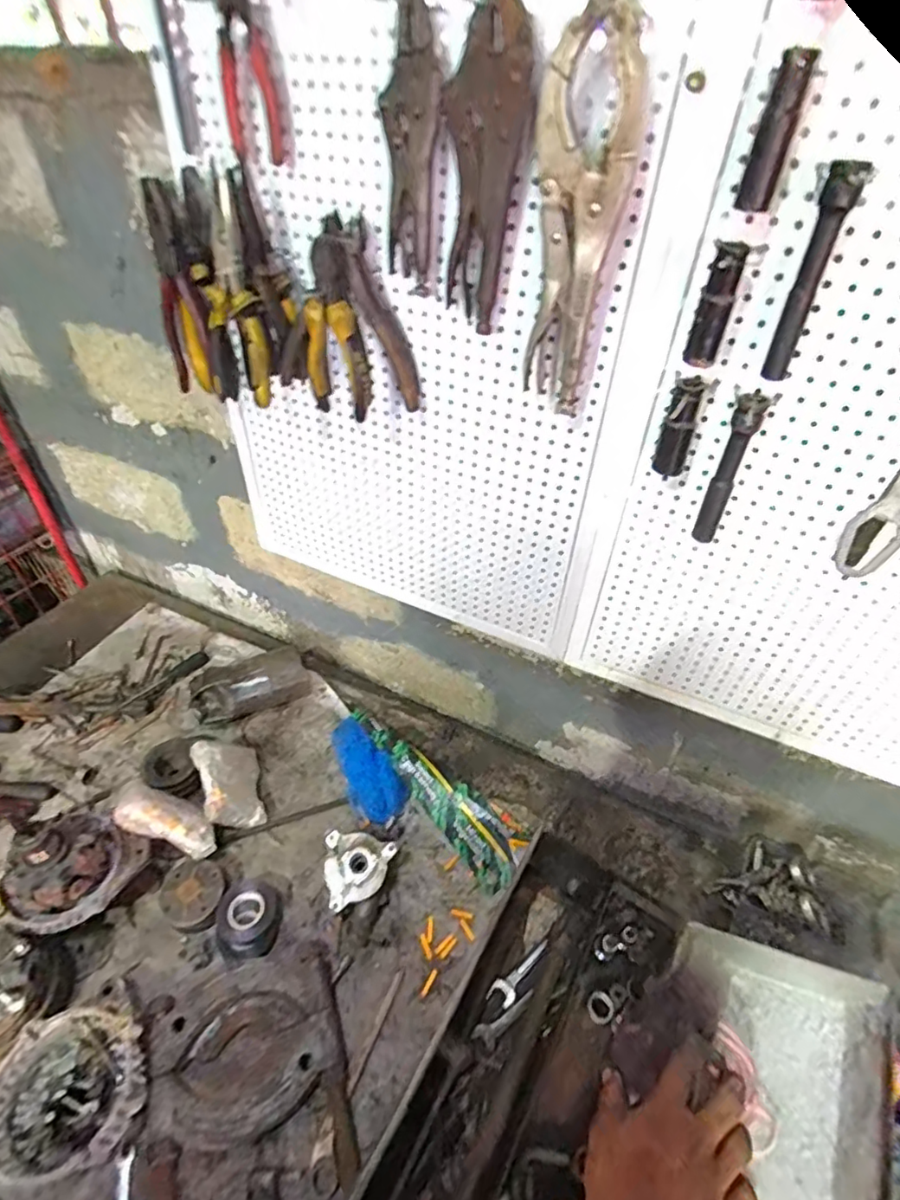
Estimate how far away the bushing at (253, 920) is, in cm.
73.8
